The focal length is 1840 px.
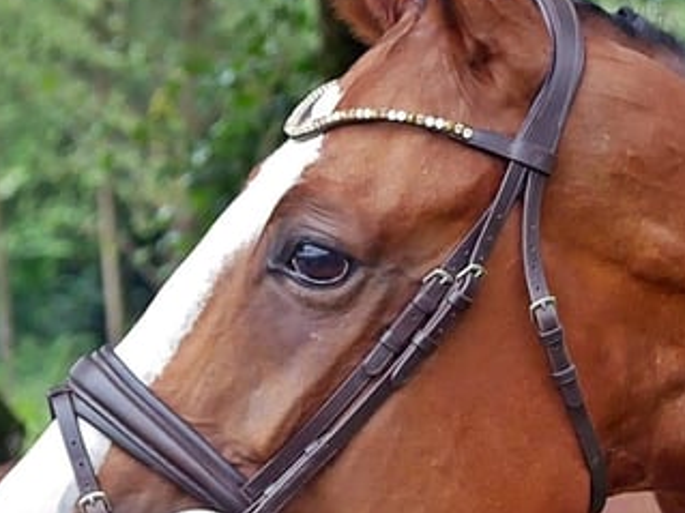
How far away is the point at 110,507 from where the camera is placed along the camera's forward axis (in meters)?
2.13

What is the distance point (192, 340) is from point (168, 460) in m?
0.14

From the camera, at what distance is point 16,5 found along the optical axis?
74.2ft

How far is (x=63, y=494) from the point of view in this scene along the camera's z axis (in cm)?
213

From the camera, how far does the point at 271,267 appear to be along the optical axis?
85.3 inches

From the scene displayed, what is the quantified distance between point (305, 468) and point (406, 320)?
21 cm

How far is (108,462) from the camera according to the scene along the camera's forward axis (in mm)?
2142

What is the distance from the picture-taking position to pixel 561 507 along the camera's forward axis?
2.21 m

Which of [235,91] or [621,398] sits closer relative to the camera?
[621,398]

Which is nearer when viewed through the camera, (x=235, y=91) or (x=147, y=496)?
(x=147, y=496)

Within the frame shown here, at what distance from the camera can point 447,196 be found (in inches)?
86.4

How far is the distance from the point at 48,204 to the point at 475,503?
2965 cm

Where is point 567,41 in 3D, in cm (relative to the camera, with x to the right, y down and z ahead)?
(28, -27, 229)

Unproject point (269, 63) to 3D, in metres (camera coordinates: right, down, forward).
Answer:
(-0.29, -0.78, 7.60)

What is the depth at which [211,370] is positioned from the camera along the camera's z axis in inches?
84.7

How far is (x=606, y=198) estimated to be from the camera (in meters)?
2.23

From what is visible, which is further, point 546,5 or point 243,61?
point 243,61

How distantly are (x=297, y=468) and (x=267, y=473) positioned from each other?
35 millimetres

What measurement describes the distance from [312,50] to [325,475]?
576cm

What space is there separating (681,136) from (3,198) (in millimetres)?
28324

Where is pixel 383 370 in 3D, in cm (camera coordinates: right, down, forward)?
(5, 13, 217)
